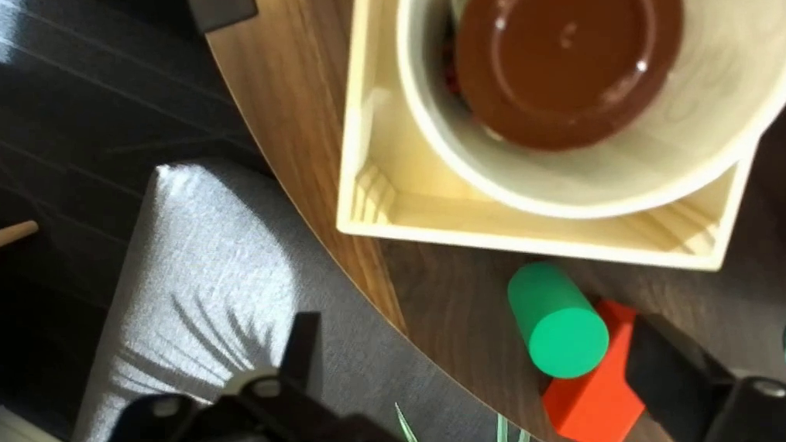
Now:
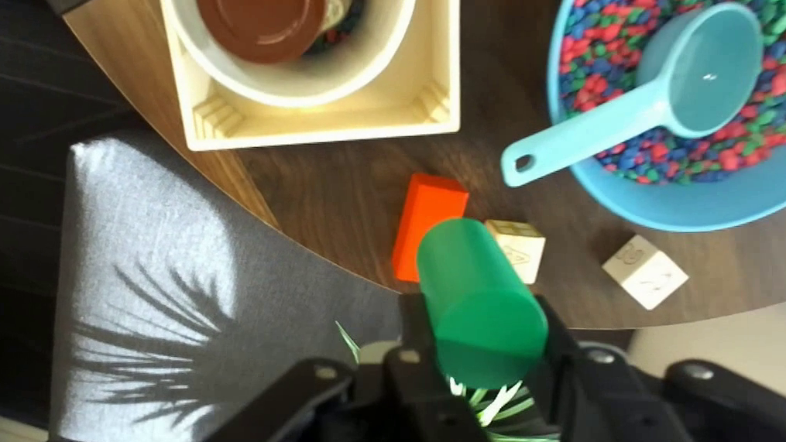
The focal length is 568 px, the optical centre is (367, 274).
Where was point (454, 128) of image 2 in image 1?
[714, 265]
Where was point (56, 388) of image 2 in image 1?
[85, 408]
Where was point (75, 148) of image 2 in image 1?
[160, 169]
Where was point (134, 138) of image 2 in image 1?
[221, 168]
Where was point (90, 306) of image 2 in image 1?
[138, 331]
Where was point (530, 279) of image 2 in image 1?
out of view
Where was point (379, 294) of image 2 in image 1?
[442, 377]
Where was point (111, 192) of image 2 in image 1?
[185, 219]
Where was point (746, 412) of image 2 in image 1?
on the gripper
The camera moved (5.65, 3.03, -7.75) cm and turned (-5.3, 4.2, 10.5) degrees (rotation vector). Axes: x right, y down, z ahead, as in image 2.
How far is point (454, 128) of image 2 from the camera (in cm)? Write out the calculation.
Match in image 1: (714, 265)
Lens distortion: small
Without the rotation = (714, 265) rotated by (5.3, -4.2, -10.5) degrees = (651, 156)
Parallax in x = 651 − 454 = 197 px
Pixels from centre = 651 − 367 = 284 px
Depth = (focal length × move right − pixels from centre × move ahead) ÷ parallax = (568 × 5.65 − 284 × (-7.75)) ÷ 197 = (3209.2 − (-2201)) ÷ 197 = 5410.2 ÷ 197 = 27.5 cm
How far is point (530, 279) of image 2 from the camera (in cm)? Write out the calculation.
Match in image 1: out of view, so can't triangulate
Depth by eye ≈ 34.9 cm
